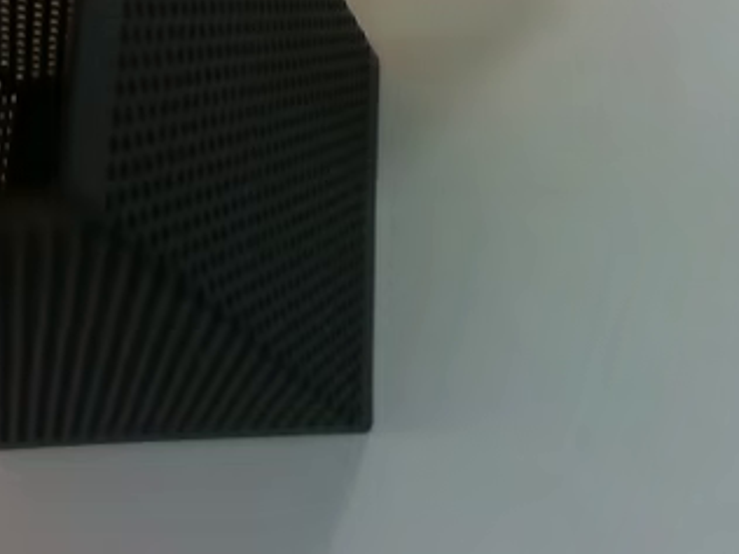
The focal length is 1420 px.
What's the camera's distance to pixel column 510, row 295? Give it in centimeters.
approx. 24.6 cm

What's the camera's distance to pixel column 111, row 548? Give it in centimeters.
approx. 25.2 cm

What's the camera's distance to pixel column 333, row 1? Give it in centimeters.
approx. 23.3 cm

What's the camera's distance to pixel column 211, row 328? Give it in centimeters.
approx. 18.4 cm

What's the camera's distance to pixel column 274, row 370? Give it in centimeters.
approx. 20.4 cm

